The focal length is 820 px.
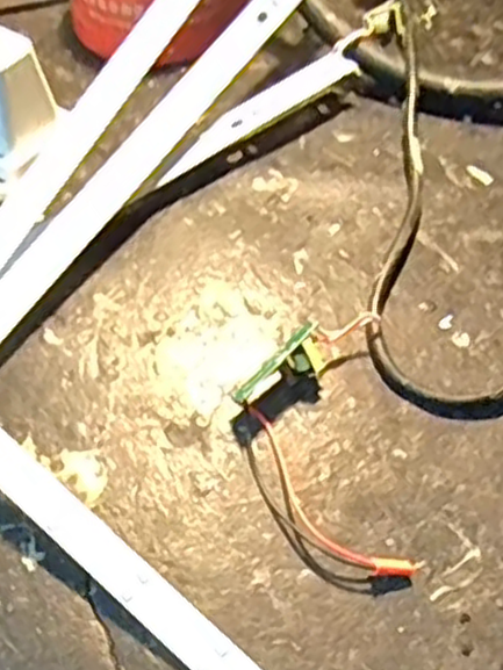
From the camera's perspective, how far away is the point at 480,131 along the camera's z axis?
402 mm

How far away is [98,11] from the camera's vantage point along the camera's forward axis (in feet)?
1.397

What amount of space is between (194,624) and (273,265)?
0.158 meters

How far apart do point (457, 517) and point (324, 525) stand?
4.5 centimetres

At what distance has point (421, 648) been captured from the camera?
0.252 meters

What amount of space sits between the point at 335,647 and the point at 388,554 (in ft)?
0.123

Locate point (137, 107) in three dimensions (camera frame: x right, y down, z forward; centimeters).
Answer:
(-5.5, -10.2, 41.5)

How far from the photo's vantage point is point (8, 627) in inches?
9.66

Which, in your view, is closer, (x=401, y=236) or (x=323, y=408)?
(x=323, y=408)

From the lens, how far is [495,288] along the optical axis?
347 mm

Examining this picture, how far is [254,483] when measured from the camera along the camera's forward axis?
0.284m

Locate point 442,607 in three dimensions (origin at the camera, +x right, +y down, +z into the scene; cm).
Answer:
(6.2, 8.9, 26.1)

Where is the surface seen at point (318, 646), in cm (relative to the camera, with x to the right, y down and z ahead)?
(2.2, 9.9, 24.9)

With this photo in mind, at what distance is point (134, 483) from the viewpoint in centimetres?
28.2

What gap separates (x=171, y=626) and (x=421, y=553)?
0.288 feet

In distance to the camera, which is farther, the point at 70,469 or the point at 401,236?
the point at 401,236

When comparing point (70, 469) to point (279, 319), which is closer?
point (70, 469)

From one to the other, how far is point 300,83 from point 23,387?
19.1 cm

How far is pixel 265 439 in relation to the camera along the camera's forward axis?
0.964 ft

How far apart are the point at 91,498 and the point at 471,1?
0.327 metres

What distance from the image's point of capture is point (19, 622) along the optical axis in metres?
0.246
